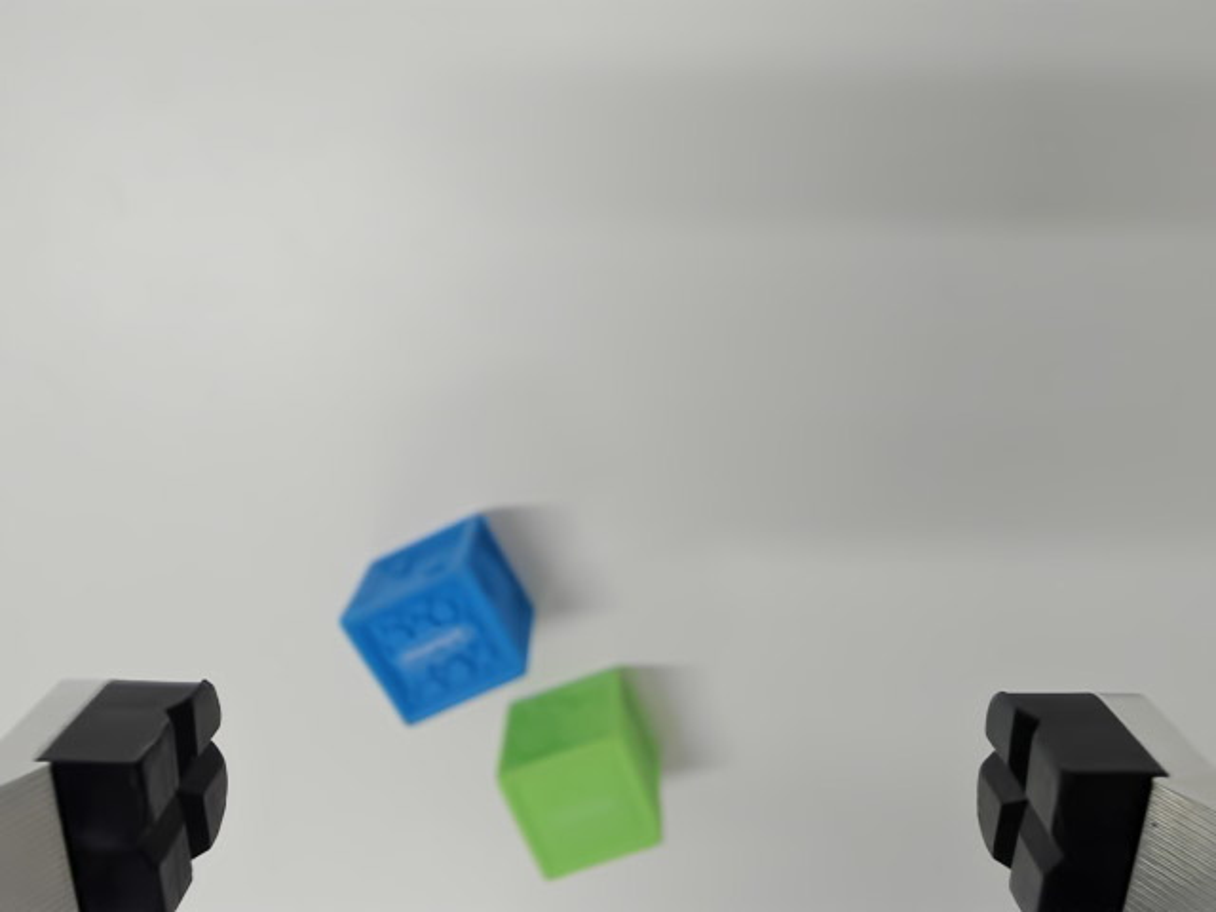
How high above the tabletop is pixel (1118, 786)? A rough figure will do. 31 centimetres
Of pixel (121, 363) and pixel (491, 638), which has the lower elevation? pixel (121, 363)
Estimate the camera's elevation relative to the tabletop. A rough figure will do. 38 centimetres
